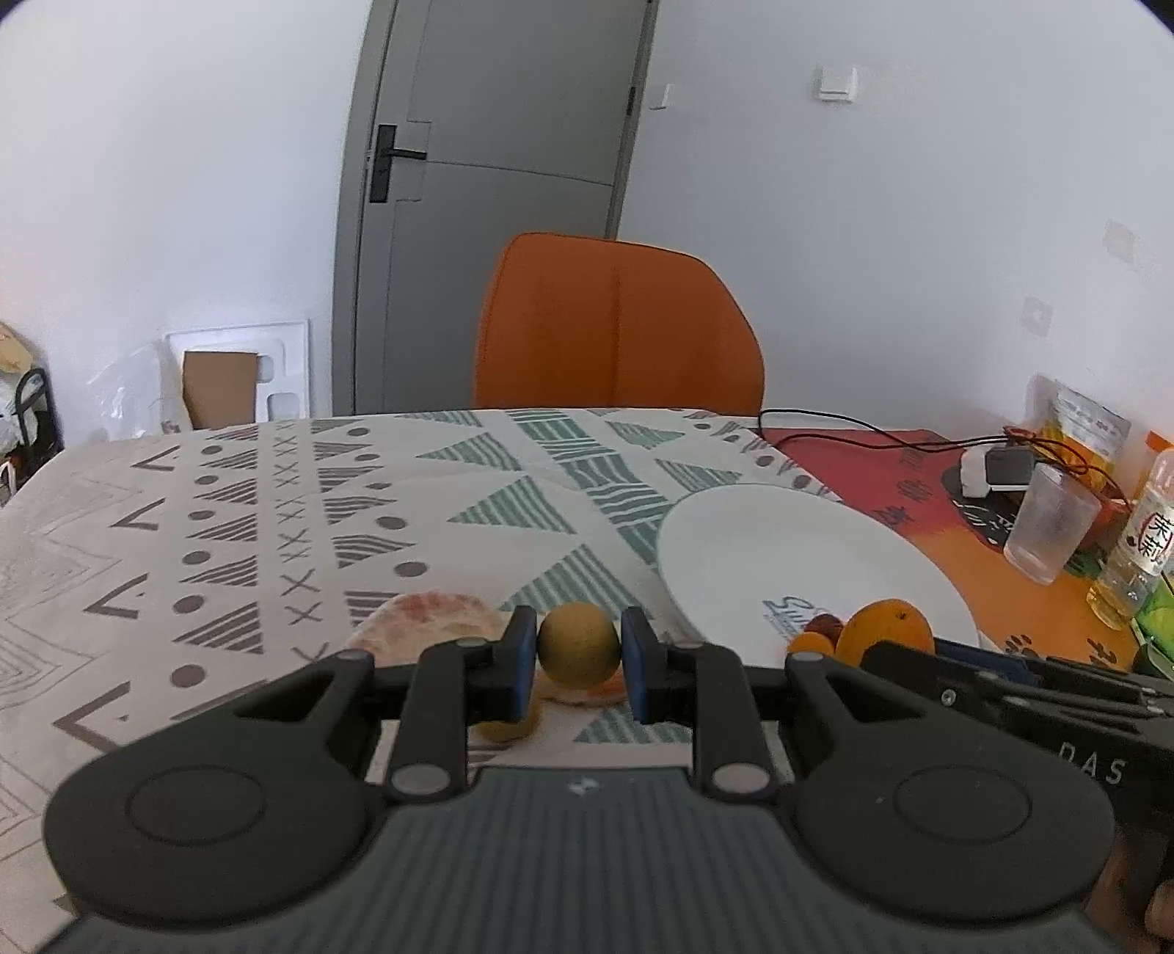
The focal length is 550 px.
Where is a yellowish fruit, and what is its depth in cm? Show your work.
Location: (577, 637)
Opposite edges: (563, 605), (591, 686)
Span in the image = √((591 − 563)² + (686 − 605)²) = 86 px
True span ≈ 2.2 cm
Depth = focal length × true span ÷ span in the image = 550 × 2.2 ÷ 86 = 14.1 cm
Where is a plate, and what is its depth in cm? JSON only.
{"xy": [752, 558], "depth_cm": 33.4}
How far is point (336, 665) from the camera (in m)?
0.089
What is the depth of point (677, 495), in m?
0.410
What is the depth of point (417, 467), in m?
0.384
